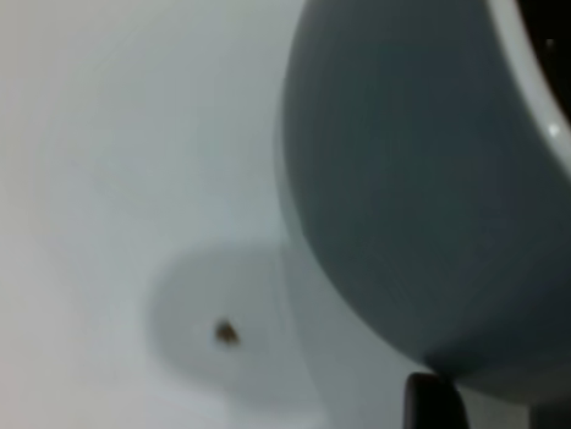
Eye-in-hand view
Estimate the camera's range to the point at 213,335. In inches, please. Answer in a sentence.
In this image, the depth of the point at 213,335 is roughly 5.8 inches.
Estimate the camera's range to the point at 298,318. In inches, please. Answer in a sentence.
In this image, the depth of the point at 298,318 is roughly 5.9 inches.
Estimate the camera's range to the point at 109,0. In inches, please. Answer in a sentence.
In this image, the depth of the point at 109,0 is roughly 6.1 inches.
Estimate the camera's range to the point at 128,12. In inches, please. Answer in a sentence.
In this image, the depth of the point at 128,12 is roughly 6.1 inches.
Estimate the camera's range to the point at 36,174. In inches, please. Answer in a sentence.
In this image, the depth of the point at 36,174 is roughly 5.8 inches.
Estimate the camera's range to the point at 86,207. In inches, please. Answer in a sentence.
In this image, the depth of the point at 86,207 is roughly 5.8 inches.
